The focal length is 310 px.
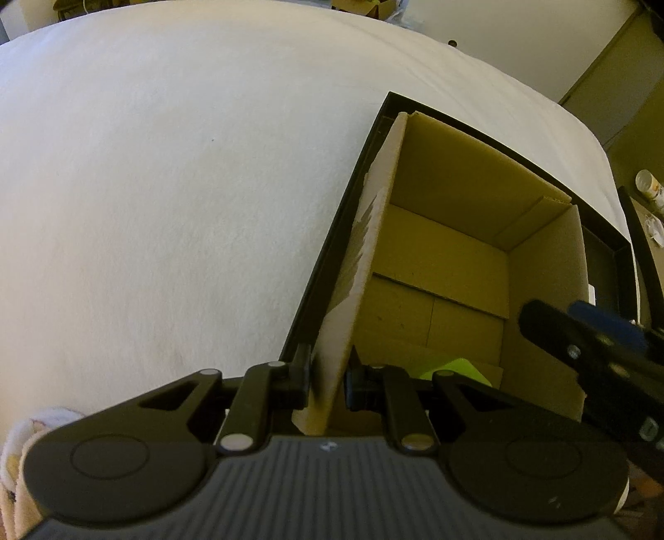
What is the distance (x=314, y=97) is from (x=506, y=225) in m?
0.228

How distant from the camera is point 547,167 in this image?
327mm

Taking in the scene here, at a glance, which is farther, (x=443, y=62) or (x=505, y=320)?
(x=443, y=62)

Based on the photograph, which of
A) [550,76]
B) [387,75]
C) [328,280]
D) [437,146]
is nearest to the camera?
[437,146]

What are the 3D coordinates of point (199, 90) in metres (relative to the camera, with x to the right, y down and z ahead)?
(-0.141, -0.206, 0.273)

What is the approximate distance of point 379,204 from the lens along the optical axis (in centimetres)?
14.2

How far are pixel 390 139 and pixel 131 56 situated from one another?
1.356ft

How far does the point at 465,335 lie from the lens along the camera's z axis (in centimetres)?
22.1

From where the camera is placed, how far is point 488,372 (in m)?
0.210

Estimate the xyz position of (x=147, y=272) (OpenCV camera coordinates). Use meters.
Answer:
(-0.137, -0.005, 0.206)

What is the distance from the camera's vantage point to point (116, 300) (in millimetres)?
194

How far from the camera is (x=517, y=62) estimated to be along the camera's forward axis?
99.3 centimetres

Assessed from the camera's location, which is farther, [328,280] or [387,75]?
[387,75]

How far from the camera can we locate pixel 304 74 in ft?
0.990

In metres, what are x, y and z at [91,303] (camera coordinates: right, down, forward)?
(-0.185, 0.019, 0.189)

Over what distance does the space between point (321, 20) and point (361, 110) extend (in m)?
0.235

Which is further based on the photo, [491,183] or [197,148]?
[197,148]

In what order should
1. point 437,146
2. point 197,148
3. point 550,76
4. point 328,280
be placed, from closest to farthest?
point 437,146 → point 328,280 → point 197,148 → point 550,76

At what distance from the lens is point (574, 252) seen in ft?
0.539

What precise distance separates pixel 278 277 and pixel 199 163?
5.05 inches

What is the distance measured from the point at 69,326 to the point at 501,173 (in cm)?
34.4

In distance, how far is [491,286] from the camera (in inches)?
9.33

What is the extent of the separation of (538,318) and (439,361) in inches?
4.58
